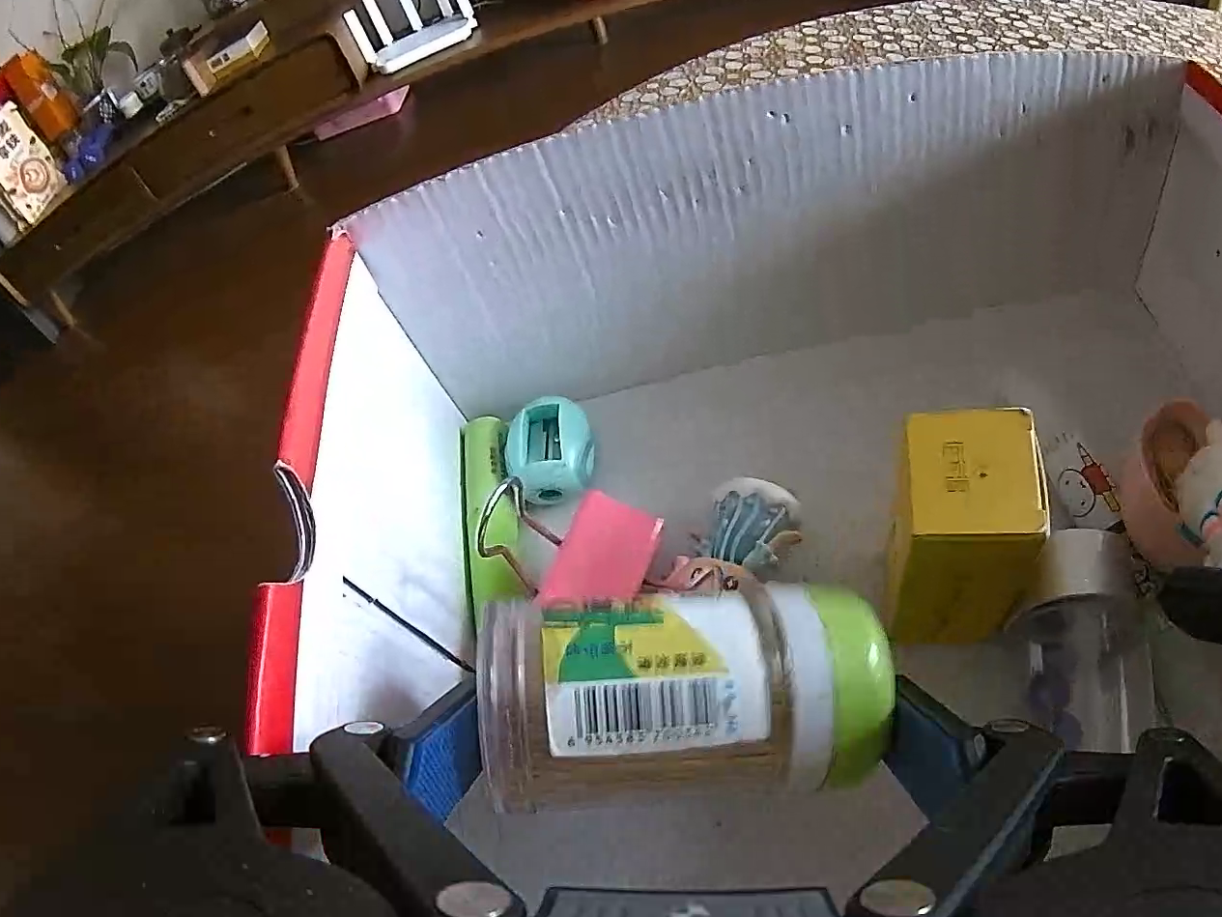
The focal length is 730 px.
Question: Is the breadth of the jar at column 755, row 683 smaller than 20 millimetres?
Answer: No

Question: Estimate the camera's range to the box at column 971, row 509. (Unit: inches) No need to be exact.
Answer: 6 inches

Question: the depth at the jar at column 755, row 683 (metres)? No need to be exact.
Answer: 0.13 metres

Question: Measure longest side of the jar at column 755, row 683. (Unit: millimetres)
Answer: 77 millimetres

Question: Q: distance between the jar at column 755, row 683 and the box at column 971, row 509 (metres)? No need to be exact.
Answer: 0.06 metres

